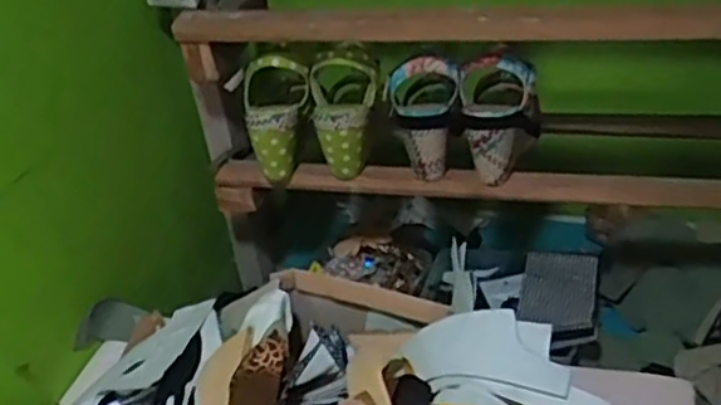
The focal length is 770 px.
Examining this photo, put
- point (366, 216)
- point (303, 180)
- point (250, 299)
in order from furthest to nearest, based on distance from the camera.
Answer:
point (366, 216), point (303, 180), point (250, 299)

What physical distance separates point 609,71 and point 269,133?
19.92 inches

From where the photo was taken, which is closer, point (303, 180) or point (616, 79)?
point (303, 180)

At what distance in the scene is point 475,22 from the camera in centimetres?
76.7

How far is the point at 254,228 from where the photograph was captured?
3.764ft

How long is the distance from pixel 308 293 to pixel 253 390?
0.140 meters

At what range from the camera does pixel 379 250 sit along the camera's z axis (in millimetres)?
1090

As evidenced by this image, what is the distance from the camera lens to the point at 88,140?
920mm

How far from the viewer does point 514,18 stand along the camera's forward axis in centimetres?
76.6

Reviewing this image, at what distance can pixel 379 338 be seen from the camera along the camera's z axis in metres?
0.738

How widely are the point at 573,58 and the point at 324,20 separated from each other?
0.409 metres

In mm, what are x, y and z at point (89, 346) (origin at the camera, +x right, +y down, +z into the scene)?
(-299, 159, 847)

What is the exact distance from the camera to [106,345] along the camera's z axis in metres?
0.857

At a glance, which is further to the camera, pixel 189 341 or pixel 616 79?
pixel 616 79

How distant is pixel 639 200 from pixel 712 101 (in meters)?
0.405

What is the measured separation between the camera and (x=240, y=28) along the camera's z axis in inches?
32.87

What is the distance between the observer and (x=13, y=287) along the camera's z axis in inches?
28.77

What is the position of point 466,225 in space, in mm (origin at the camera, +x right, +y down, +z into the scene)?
(173, 38, 1249)

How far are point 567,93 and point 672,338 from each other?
1.307 ft

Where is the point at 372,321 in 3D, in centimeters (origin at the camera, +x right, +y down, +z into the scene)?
(1.2, 11.7, 75.8)

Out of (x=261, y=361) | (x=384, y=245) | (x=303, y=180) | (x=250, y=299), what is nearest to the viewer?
(x=261, y=361)

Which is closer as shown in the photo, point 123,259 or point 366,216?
point 123,259

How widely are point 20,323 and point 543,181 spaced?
1.841ft
